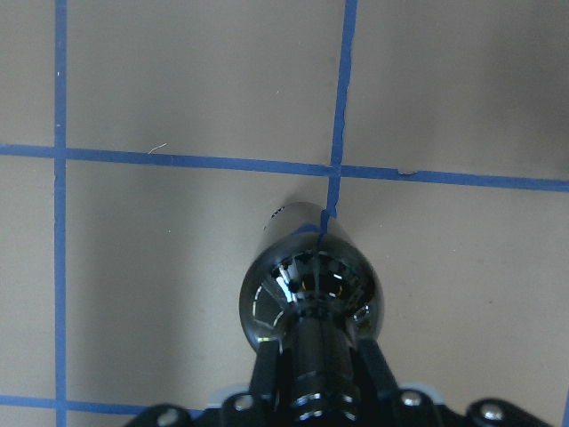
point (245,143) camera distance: 14 inches
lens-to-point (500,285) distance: 15 inches
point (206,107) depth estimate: 14 inches
